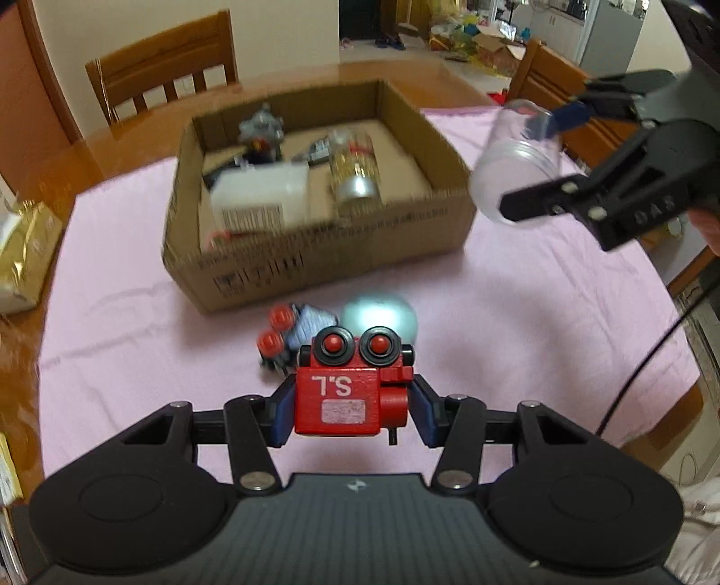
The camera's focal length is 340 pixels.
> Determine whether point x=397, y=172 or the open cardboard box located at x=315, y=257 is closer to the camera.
The open cardboard box located at x=315, y=257
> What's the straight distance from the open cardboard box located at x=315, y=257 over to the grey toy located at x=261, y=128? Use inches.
Roughly 7 in
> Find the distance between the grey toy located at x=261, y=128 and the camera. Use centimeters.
Roughly 32 cm
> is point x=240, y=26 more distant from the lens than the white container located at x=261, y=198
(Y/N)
Y
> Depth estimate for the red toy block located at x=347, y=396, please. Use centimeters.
Roughly 13 cm
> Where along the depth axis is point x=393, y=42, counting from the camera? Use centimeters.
Roughly 262 cm
